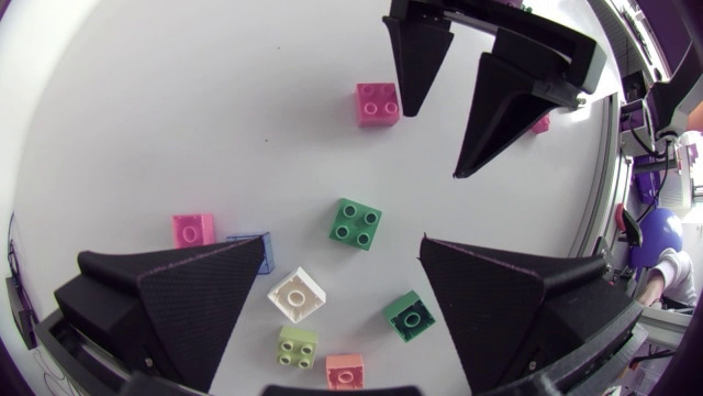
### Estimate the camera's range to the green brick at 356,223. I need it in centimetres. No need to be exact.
The camera is 18 centimetres from the green brick at 356,223.

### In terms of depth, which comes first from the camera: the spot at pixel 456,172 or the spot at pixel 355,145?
It's the spot at pixel 456,172.

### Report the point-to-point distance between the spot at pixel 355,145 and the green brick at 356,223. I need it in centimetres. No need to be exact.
My estimate is 6 centimetres.

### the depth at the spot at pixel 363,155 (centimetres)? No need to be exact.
20 centimetres, roughly.

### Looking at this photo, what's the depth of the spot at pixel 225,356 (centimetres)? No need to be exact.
18 centimetres from the camera.

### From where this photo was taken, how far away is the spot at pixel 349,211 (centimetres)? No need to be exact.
About 18 centimetres from the camera.

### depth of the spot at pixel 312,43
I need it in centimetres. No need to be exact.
I'd estimate 21 centimetres.

